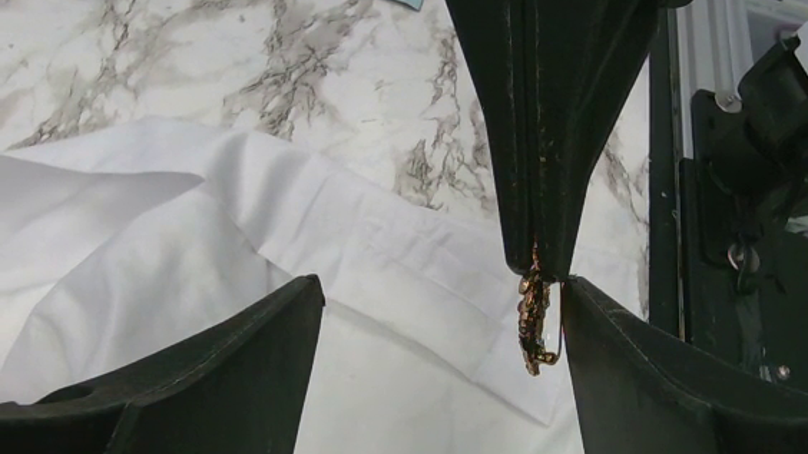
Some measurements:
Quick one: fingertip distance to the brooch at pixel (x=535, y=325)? ~2.7 centimeters
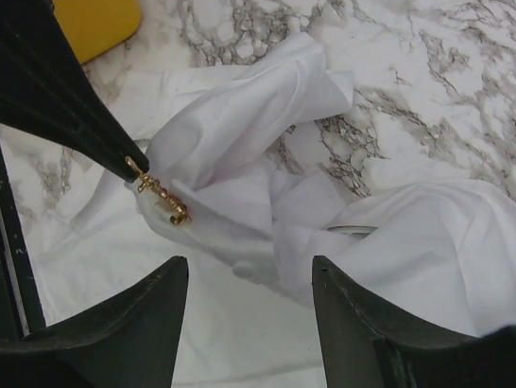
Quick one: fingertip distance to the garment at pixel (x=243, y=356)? ~23.9 centimeters
